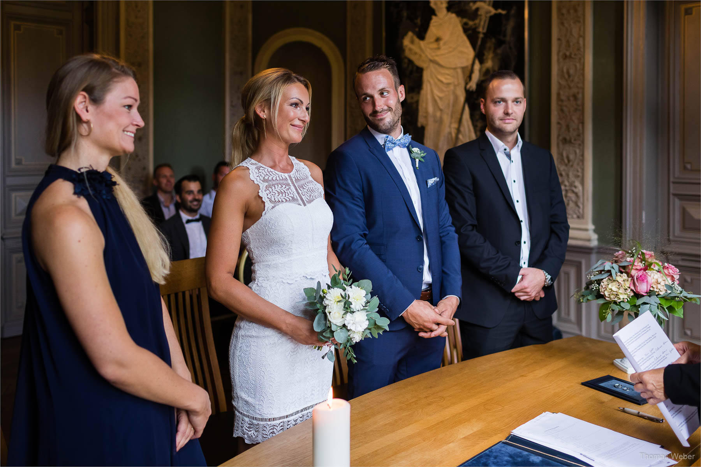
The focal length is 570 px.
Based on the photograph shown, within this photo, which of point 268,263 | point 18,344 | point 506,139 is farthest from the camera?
point 18,344

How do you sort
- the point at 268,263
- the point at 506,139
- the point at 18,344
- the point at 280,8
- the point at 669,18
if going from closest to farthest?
the point at 268,263
the point at 506,139
the point at 669,18
the point at 18,344
the point at 280,8

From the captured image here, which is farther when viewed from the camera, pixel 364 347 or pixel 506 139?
pixel 506 139

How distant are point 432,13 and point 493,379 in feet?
15.8

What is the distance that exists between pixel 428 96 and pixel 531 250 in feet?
11.4

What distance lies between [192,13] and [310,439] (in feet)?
21.8

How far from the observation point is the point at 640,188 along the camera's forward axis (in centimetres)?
430

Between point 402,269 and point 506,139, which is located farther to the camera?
point 506,139

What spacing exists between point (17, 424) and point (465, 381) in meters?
1.24

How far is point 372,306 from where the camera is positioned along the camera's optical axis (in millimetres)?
1650

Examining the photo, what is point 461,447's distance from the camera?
1366 mm

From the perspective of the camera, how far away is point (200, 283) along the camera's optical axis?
2.21 meters

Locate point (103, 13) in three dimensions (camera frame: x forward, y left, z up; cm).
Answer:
(616, 268, 239)

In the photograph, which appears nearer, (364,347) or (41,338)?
(41,338)

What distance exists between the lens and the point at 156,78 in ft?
21.9

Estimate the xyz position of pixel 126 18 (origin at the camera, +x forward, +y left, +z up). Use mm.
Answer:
(6285, 2475, 2376)

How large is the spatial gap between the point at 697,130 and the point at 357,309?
12.1 feet

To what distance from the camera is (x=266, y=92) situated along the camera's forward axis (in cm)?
196

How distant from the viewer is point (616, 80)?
4426mm

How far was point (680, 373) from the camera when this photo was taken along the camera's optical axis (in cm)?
136

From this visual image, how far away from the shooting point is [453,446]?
1.37 meters

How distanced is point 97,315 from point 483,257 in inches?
73.4

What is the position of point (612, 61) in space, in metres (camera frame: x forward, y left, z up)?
(4.44, -2.04, 1.35)
